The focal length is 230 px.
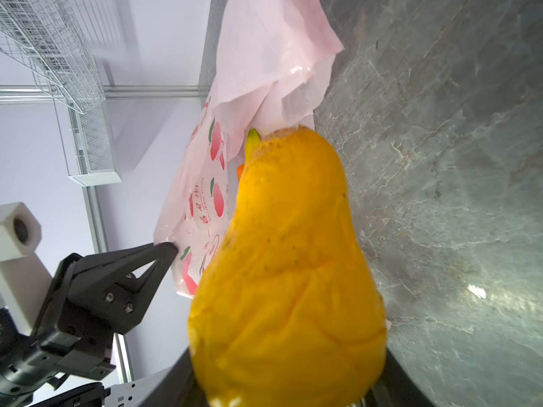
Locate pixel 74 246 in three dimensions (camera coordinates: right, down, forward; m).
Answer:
(-0.578, 0.117, 0.717)

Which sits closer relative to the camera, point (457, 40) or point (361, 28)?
point (457, 40)

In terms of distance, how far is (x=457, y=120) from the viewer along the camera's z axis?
5.18 inches

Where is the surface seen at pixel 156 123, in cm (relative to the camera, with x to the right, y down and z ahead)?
(-40.2, -26.6, 82.8)

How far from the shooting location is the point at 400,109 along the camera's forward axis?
163 millimetres

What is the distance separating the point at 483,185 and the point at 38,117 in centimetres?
103.3

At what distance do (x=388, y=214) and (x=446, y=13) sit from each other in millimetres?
132

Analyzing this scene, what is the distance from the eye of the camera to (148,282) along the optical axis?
0.764 ft

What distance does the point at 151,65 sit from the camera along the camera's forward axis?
0.72 meters

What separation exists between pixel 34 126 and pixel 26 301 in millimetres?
788

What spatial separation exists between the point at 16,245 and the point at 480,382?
0.33m

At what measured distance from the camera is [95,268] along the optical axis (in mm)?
214

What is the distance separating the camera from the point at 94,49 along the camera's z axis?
0.63m

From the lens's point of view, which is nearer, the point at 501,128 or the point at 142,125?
the point at 501,128

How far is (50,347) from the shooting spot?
0.18m

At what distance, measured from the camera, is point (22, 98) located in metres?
0.70

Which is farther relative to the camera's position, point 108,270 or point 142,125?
point 142,125
